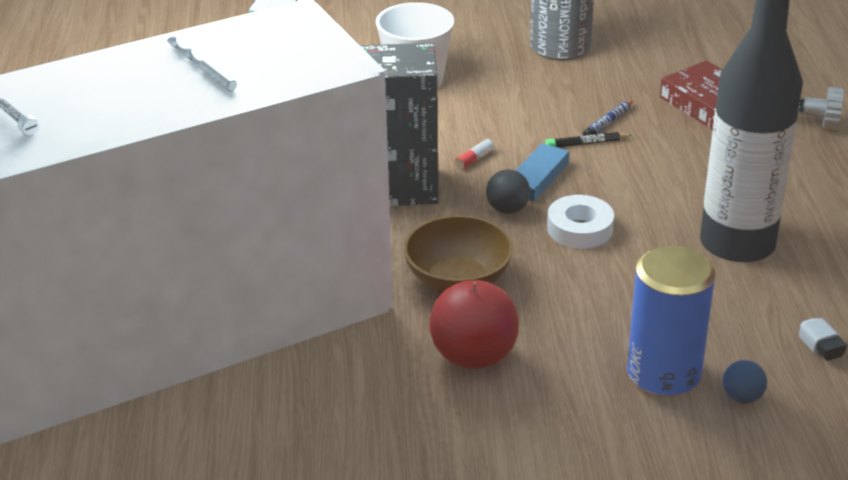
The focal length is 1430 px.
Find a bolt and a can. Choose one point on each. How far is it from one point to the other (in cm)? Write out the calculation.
Bolt: at (22, 120), depth ≈ 112.8 cm
Can: at (670, 320), depth ≈ 120.4 cm
Difference in the image plane ≈ 54.8 cm
Depth difference = 120.4 − 112.8 = 7.6 cm
Total distance = √(difference in the image plane² + depth difference²) = √(54.8² + 7.6²) = 55.3 cm
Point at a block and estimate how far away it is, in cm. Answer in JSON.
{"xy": [543, 168], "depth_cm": 152.1}
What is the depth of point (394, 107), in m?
1.427
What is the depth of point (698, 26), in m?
1.806
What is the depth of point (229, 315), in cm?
126.8
